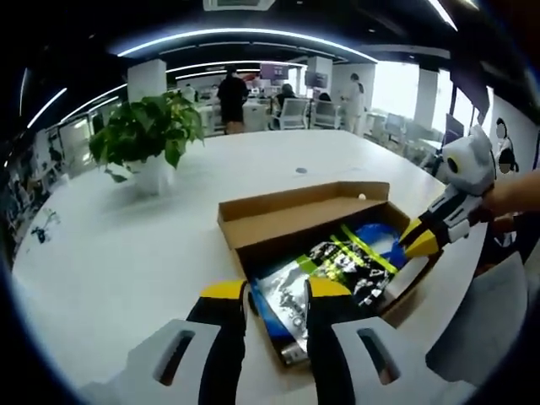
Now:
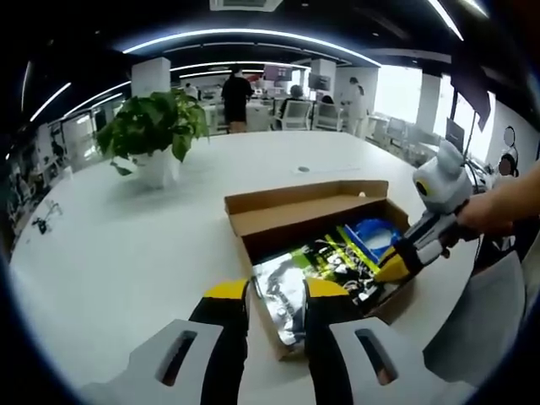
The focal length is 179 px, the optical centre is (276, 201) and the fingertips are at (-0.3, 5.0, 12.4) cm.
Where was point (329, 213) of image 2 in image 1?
[327, 221]
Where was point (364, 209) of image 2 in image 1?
[364, 214]
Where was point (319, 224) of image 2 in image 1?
[316, 231]
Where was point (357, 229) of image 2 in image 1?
[357, 235]
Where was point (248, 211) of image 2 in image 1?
[243, 217]
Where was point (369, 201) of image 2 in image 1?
[370, 205]
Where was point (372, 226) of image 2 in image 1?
[373, 231]
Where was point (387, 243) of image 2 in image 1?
[389, 249]
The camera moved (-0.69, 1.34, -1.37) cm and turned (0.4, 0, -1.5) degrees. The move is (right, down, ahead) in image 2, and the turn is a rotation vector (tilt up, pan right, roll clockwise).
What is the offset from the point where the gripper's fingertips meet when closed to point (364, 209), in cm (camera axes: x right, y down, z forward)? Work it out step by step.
Same point in image 1: (364, 214)
Lens distortion: small
Corrected for the turn = (364, 214) rotated by (-0.4, 0, 1.5) degrees = (364, 218)
Shift in y = 218 - 209 = 9 px, too small to triangulate
Depth by eye ~ 29.5 cm
Right of the camera ~ 15.7 cm
Down from the camera ~ 1.5 cm
From the fingertips = (right, down, depth) - fingertips = (15.7, 1.5, 29.5) - (-0.3, 5.0, 12.4) = (16.0, -3.5, 17.1) cm
Between the fingers? no
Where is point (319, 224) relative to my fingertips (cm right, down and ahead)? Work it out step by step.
Same point in image 1: (316, 231)
Lens distortion: small
Corrected for the turn = (316, 231) rotated by (-0.4, 0, 1.5) degrees = (315, 233)
Shift in y = 233 - 224 = 9 px, too small to triangulate
Depth by eye ~ 26.5 cm
Right of the camera ~ 6.5 cm
Down from the camera ~ 3.6 cm
From the fingertips = (right, down, depth) - fingertips = (6.5, 3.6, 26.5) - (-0.3, 5.0, 12.4) = (6.8, -1.4, 14.1) cm
Between the fingers? no
